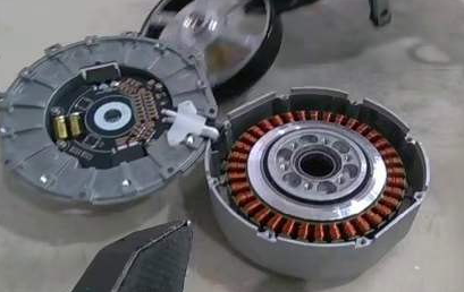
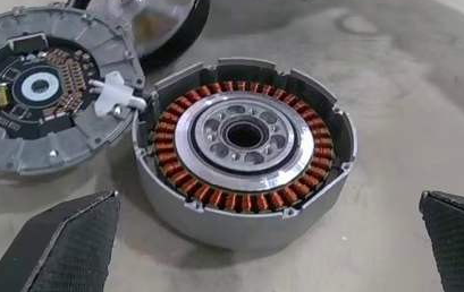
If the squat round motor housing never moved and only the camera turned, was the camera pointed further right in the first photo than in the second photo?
No.

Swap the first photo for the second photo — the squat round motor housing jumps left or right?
Left.

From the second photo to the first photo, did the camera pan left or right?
Left.

